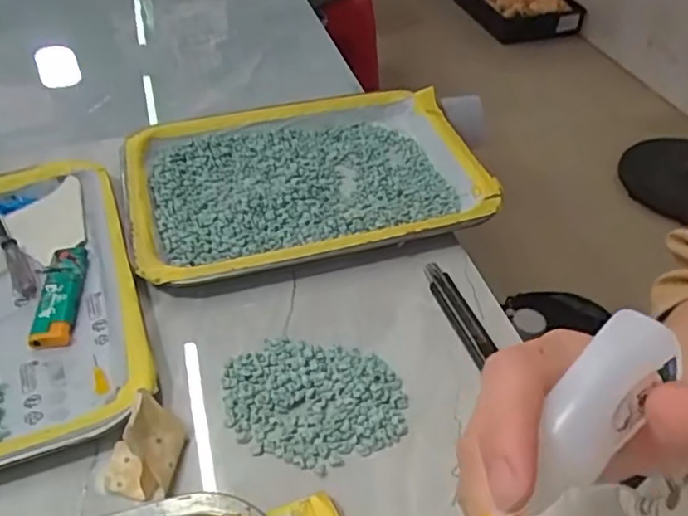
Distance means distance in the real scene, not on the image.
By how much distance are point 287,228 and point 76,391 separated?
7.06 inches

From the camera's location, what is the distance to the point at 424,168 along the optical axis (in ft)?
1.77

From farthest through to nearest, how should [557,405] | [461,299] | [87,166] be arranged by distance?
[87,166], [461,299], [557,405]

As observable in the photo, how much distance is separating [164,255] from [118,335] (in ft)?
0.25

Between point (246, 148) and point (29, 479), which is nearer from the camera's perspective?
point (29, 479)

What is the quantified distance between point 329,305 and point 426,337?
0.07 m

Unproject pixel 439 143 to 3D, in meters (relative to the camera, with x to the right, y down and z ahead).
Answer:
(0.085, -0.102, 0.576)

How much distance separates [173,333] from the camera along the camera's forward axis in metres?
0.41

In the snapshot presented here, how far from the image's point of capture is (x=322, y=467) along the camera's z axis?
13.30 inches

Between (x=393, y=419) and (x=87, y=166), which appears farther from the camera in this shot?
(x=87, y=166)

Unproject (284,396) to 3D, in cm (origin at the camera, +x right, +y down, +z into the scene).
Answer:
(-3.4, 7.9, 36.7)

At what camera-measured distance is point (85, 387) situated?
378 mm

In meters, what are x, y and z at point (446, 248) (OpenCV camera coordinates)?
(0.073, -0.007, 0.464)

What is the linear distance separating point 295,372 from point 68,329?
0.15 m

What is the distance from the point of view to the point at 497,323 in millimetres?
425

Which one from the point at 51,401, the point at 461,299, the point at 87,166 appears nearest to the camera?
the point at 51,401

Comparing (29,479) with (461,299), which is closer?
(29,479)

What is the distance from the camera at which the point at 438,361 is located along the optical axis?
0.39 m

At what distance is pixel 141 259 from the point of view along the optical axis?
17.12 inches

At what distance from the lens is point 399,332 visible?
1.338 ft

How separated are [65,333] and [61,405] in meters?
0.05

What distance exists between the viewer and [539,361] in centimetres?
19.2

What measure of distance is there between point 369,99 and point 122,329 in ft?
1.06
